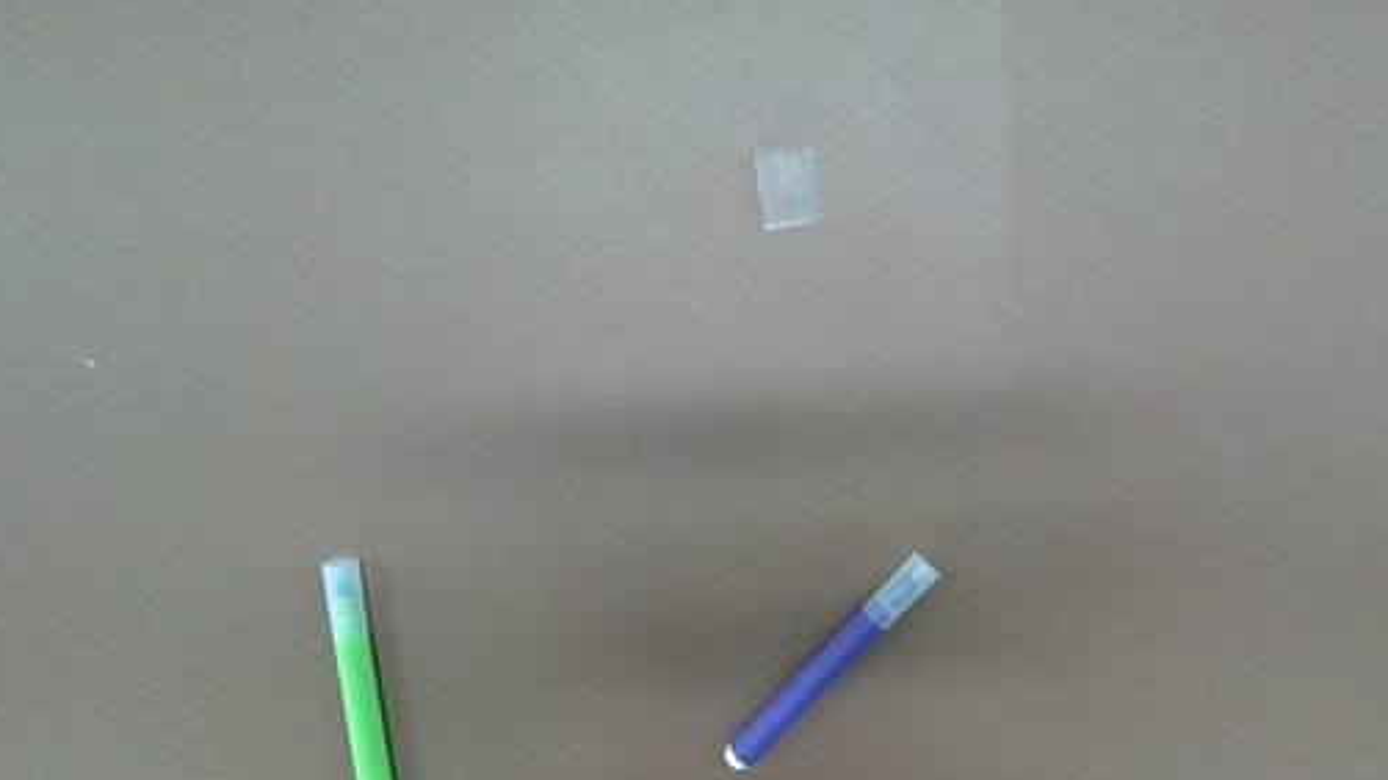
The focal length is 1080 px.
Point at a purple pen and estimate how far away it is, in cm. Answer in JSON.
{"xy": [830, 665], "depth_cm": 48.8}
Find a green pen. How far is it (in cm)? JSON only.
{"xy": [360, 695], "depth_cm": 48.6}
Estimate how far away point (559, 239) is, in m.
0.442
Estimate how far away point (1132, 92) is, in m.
0.433
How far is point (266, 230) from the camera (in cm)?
43.8
